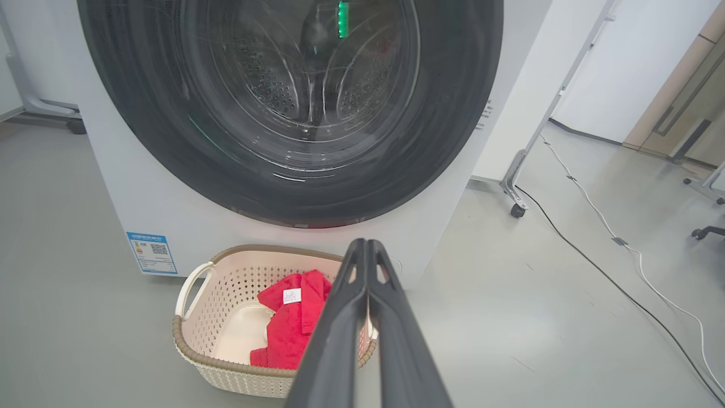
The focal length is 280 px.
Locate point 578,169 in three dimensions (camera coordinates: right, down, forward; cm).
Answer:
(149.4, -36.3, 192.4)

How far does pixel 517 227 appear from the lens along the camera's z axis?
1078mm

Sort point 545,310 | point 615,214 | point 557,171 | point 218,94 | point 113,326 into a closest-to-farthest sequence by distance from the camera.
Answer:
point 218,94, point 113,326, point 545,310, point 615,214, point 557,171

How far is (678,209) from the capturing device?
1.85 m

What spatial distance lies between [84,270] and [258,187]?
45.2cm

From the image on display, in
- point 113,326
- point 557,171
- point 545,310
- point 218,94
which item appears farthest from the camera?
point 557,171

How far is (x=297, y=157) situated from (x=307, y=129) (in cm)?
4.5

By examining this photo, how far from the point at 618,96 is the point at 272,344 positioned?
3725 mm

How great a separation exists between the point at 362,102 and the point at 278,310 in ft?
1.17

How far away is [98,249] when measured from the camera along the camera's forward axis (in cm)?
57.2

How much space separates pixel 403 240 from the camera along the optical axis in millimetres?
537

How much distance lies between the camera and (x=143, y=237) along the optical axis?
0.47 meters

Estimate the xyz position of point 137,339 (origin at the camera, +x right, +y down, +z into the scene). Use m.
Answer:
(-0.388, 0.201, 0.457)

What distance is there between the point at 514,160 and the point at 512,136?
115 millimetres

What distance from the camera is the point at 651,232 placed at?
1383 mm

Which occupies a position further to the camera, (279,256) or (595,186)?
(595,186)

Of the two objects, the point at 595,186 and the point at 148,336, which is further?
the point at 595,186

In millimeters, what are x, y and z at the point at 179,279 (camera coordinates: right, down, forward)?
(-386, 120, 566)

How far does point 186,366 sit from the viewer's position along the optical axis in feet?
1.46

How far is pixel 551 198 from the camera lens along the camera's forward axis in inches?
55.08

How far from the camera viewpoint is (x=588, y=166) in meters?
2.06

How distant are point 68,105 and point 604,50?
369.2cm

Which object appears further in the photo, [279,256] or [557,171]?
[557,171]
